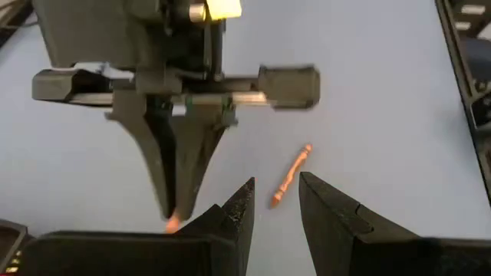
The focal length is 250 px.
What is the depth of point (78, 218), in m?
0.277
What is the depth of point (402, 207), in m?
0.269
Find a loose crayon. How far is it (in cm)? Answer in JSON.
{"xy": [290, 176], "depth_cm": 28.3}
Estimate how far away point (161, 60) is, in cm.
13.3
